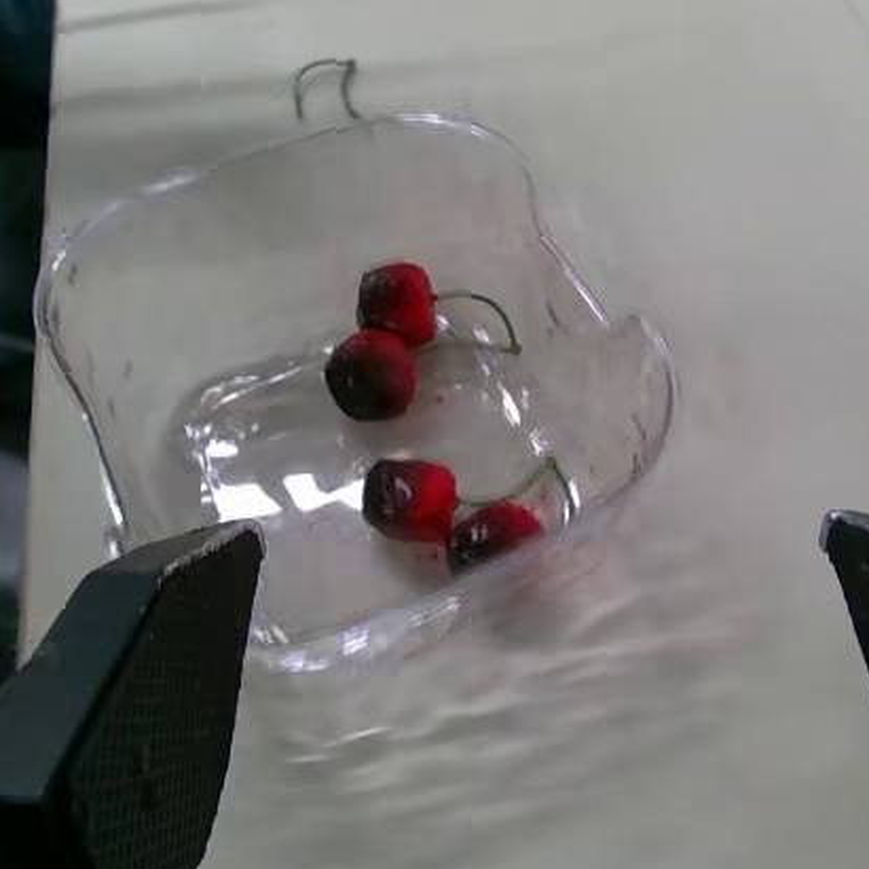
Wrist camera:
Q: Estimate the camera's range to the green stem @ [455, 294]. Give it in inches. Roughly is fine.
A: It's about 13 inches away.
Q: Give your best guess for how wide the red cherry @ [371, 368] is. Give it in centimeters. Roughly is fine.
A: 3 centimeters
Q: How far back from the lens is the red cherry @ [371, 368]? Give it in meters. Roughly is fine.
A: 0.28 meters.
